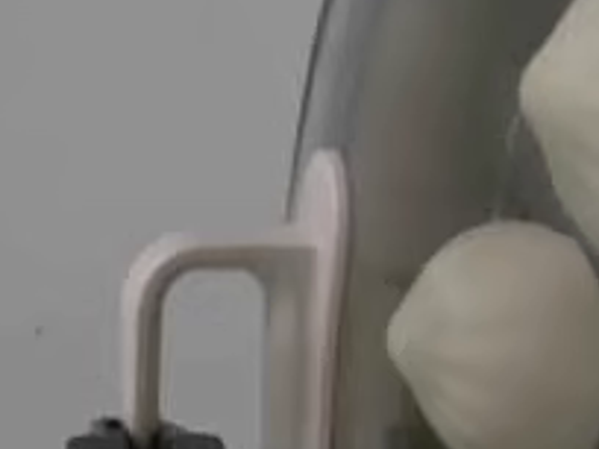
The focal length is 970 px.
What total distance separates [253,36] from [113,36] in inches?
3.05

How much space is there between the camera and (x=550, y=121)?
235 millimetres

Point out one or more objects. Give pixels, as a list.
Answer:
- lid (436,110)

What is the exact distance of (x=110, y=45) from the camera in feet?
1.711

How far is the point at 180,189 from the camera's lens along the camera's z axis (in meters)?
0.542

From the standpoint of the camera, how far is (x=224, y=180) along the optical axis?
54.6cm

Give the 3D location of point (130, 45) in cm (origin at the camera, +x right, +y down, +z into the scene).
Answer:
(-9.4, -9.8, 52.4)

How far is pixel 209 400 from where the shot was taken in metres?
0.564

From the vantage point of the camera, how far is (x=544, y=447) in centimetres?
28.6

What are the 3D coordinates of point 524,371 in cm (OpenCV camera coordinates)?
(5.9, 4.0, 28.2)

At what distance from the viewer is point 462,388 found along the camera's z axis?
0.290 metres

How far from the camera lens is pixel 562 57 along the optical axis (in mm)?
224
